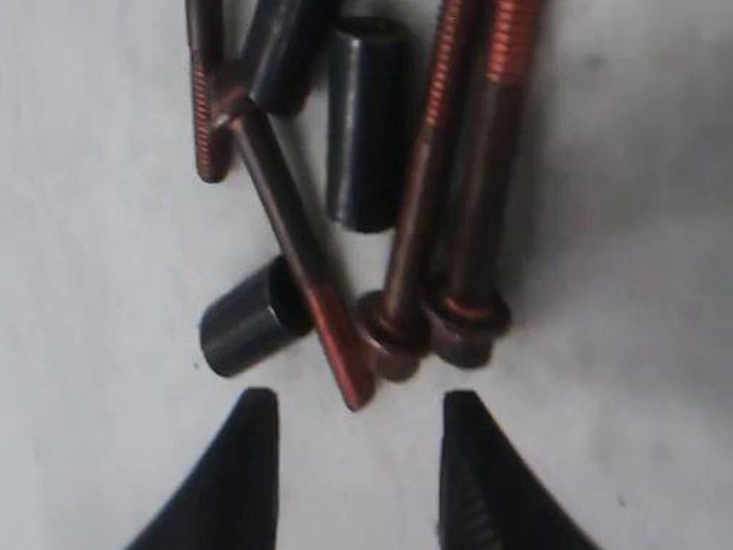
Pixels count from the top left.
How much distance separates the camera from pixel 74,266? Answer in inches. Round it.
about 9 in
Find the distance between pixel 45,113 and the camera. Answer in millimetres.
about 198 mm
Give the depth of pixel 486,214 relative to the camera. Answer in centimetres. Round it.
about 12 cm
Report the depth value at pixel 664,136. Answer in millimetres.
about 112 mm
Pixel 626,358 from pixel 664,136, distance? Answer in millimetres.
about 42 mm
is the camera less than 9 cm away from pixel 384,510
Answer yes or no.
no
